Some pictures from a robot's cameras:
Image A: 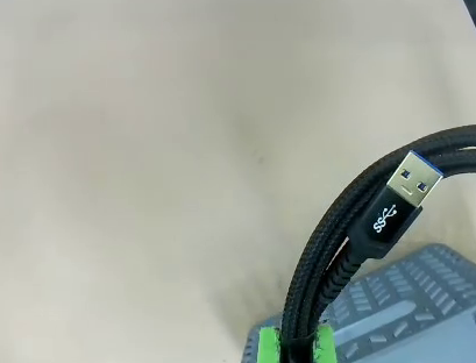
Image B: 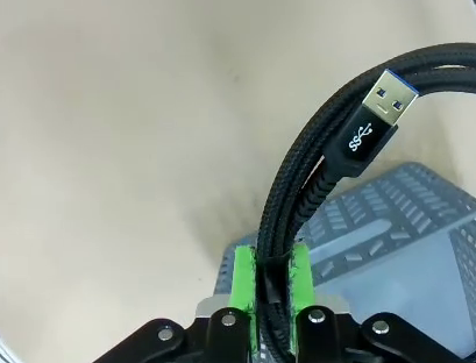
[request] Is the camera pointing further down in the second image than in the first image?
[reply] Yes.
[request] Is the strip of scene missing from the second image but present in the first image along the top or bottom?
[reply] Top.
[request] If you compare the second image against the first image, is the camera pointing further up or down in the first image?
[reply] Up.
